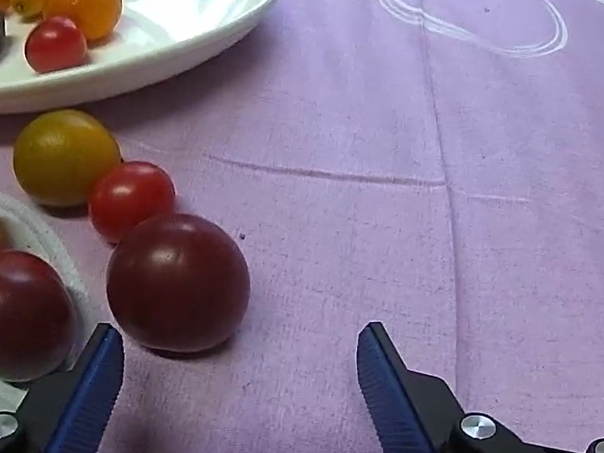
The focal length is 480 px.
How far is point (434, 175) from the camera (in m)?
0.192
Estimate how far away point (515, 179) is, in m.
0.189
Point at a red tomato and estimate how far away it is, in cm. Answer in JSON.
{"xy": [137, 190], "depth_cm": 15.6}
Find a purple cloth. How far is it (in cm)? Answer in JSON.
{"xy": [458, 141], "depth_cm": 20.6}
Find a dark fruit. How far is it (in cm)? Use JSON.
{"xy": [180, 283], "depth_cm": 12.1}
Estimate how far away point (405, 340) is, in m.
0.144
